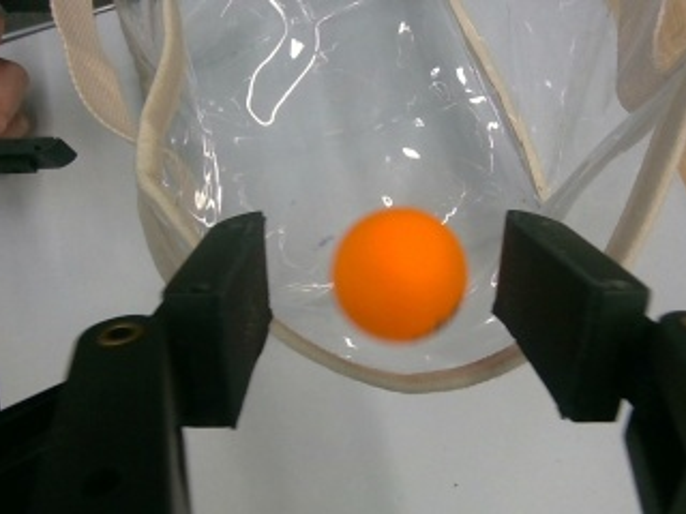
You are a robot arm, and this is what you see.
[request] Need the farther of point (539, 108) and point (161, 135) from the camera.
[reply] point (539, 108)
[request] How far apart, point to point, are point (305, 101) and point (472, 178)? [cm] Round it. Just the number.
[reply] 13
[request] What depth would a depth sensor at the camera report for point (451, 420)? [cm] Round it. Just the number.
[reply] 30
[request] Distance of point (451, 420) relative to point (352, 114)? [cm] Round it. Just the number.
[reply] 22
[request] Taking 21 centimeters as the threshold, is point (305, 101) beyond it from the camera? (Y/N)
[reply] Y
